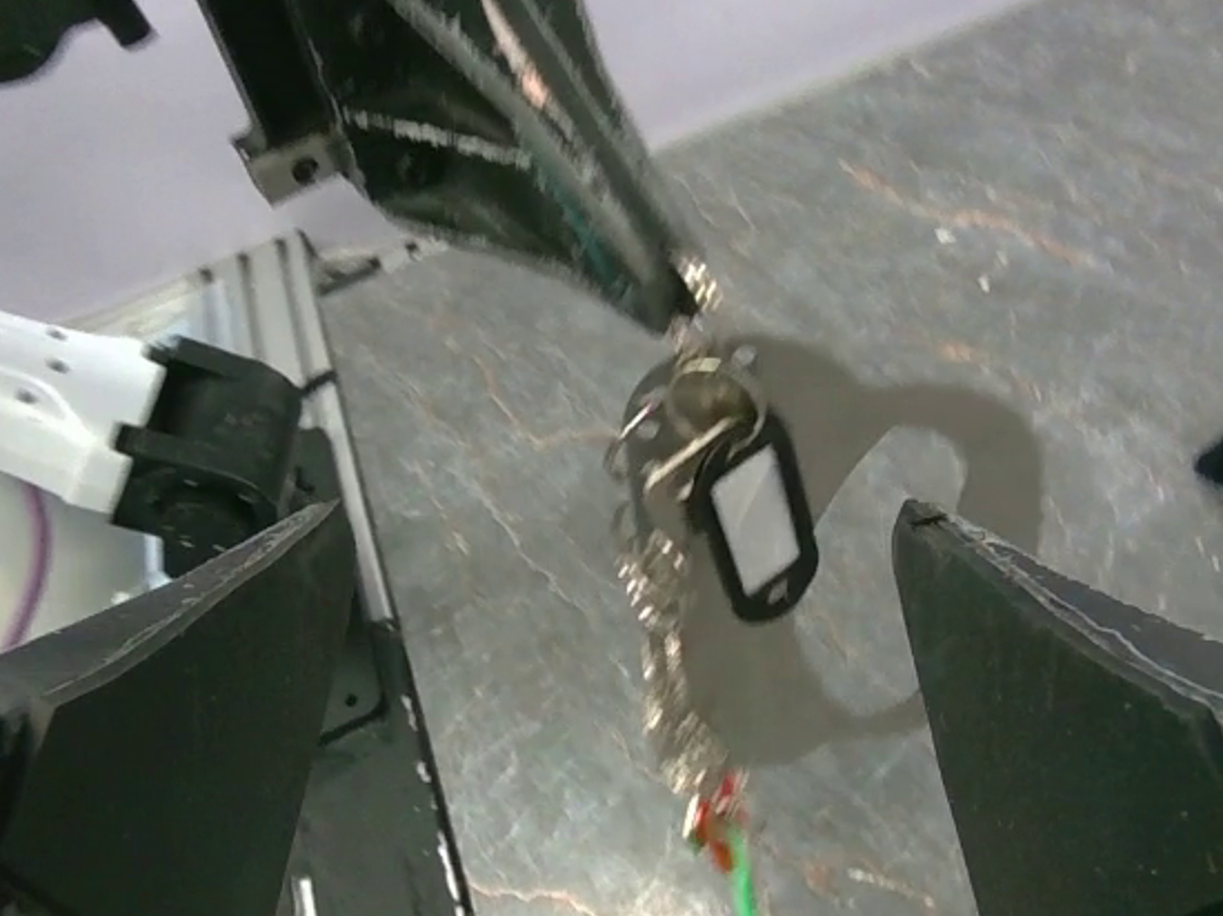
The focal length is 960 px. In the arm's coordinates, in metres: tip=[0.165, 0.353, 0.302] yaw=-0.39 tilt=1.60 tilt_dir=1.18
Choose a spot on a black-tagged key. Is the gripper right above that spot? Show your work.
Black-tagged key: at (750, 512)
Going straight down, the gripper lands: below the image
Error right in the image ~ 0.019 m
Error up in the image ~ 0.011 m
Image right, in the arm's axes = (cos(yaw), sin(yaw)) = (cos(-0.39), sin(-0.39)) = (0.925, -0.380)
Image up, in the arm's axes = (-sin(yaw), cos(yaw)) = (0.380, 0.925)
Move = error right * image right + error up * image up = 0.019 * (0.925, -0.380) + 0.011 * (0.380, 0.925) = (0.022, 0.003) m
New position = tip + move = (0.165, 0.353) + (0.022, 0.003) = (0.187, 0.356) m
Length of the move = sqrt(0.022**2 + 0.003**2) = 0.022 m
Lined up (within 0.02 m)? 0.022 >= 0.02, so no
